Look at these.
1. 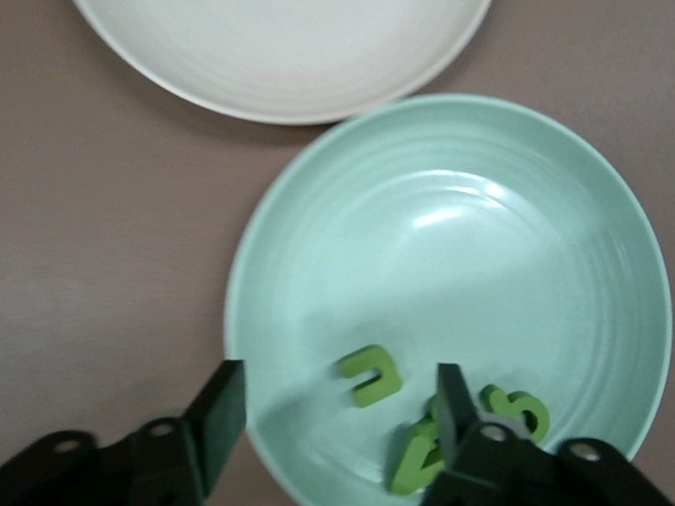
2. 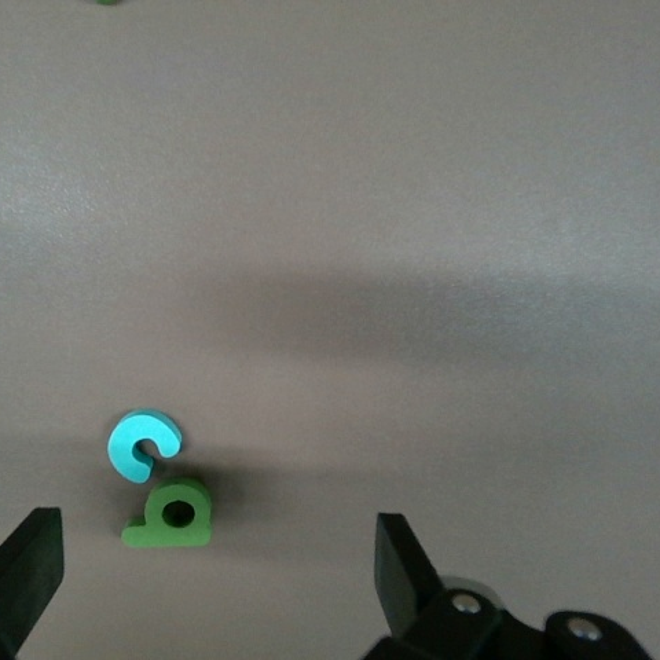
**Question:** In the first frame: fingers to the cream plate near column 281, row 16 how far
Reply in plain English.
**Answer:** The separation between the fingertips and the cream plate near column 281, row 16 measures 0.166 meters.

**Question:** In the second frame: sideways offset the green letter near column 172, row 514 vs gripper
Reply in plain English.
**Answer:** The left/right displacement of the green letter near column 172, row 514 relative to the tool tip is 0.020 meters to the left.

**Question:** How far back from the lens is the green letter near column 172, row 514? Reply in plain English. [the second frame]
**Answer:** The distance between the lens and the green letter near column 172, row 514 is 0.201 meters.

